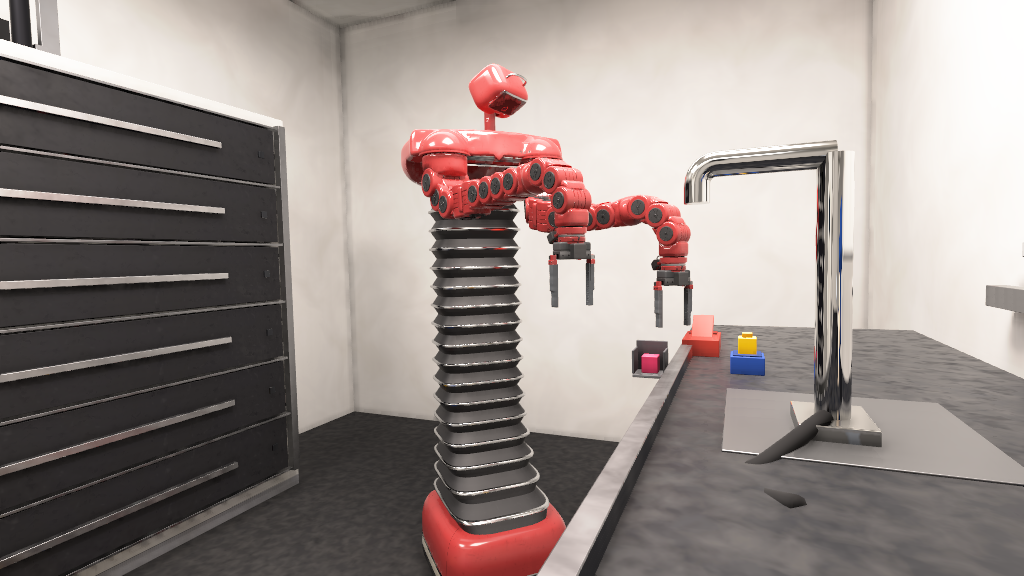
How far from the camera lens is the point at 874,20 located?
2.570 meters

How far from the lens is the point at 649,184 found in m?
3.070

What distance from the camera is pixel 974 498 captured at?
56.8 centimetres

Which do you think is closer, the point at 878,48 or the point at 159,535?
the point at 159,535

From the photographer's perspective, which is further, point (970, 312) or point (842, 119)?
point (842, 119)

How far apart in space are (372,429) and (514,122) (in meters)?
2.248

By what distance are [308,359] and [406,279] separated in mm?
855

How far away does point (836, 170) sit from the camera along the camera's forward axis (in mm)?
746

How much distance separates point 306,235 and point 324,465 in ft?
5.000

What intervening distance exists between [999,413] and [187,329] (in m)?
2.445

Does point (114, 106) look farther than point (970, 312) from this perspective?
Yes

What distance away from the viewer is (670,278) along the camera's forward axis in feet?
4.497

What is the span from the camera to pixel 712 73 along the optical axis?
2.903m

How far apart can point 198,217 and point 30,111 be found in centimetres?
61.7

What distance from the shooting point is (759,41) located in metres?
2.804

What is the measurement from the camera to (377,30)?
3.741 meters

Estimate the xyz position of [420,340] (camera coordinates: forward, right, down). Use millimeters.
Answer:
(3755, -651, 374)

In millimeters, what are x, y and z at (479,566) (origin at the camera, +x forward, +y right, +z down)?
(1676, -103, 885)

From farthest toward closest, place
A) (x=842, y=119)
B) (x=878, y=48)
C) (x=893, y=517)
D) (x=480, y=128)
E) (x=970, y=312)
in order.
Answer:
(x=480, y=128) > (x=842, y=119) > (x=878, y=48) > (x=970, y=312) > (x=893, y=517)

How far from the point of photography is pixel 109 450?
1856 mm

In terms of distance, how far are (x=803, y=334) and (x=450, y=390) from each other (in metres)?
1.212

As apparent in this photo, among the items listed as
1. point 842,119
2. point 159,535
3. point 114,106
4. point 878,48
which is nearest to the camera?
point 114,106

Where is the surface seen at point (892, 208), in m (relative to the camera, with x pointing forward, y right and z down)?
(2.265, 1.633, -0.341)
